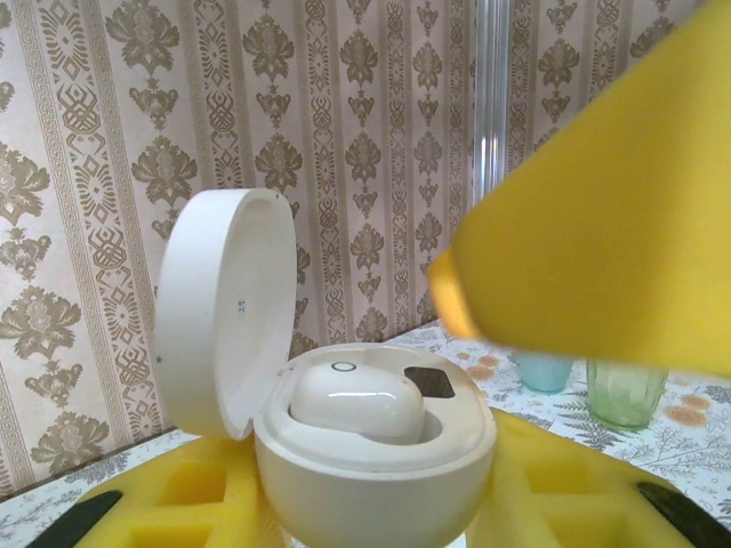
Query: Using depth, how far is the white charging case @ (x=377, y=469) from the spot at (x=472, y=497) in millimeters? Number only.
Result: 16
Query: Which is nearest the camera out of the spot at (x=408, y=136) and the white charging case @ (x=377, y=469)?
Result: white charging case @ (x=377, y=469)
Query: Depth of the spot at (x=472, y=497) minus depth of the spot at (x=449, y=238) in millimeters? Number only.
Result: -761
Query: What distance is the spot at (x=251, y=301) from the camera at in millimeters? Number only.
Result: 85
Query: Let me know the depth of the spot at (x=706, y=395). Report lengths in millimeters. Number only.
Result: 541
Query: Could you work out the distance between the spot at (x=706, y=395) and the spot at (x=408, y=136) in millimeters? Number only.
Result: 538
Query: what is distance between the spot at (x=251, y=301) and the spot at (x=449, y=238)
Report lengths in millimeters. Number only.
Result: 761
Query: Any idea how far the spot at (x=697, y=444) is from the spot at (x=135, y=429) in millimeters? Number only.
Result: 611
